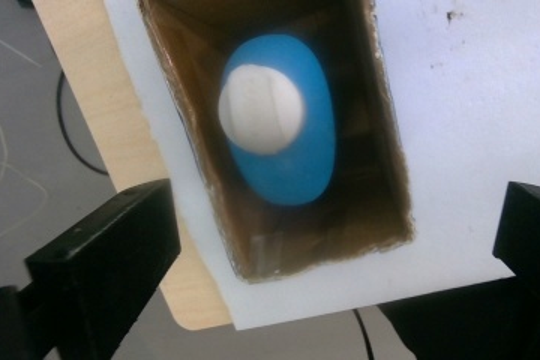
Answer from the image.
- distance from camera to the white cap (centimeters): 11.7
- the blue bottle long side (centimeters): 8.1
